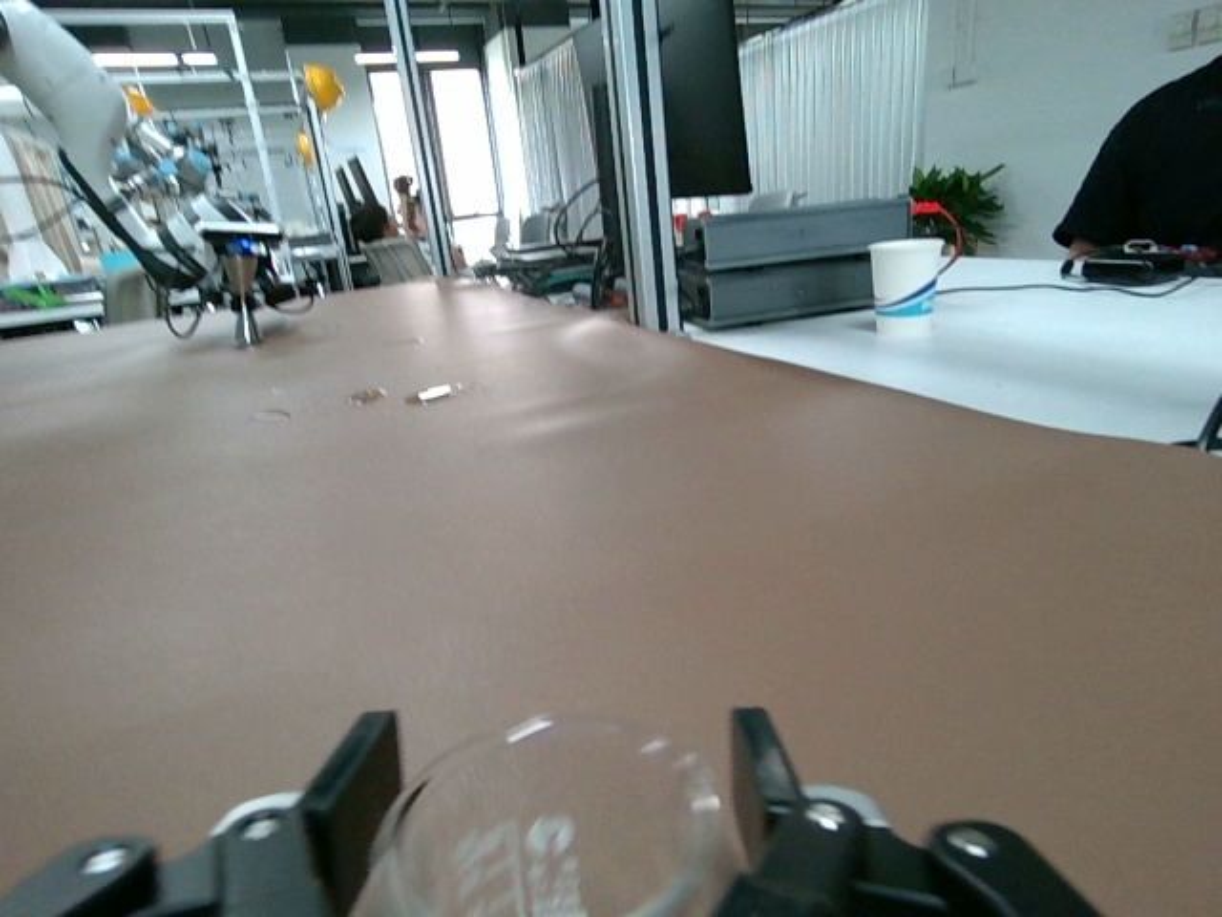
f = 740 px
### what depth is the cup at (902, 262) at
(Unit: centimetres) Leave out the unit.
69.2

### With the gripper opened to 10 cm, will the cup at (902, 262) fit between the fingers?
Yes

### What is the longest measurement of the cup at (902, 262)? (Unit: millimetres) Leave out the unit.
89

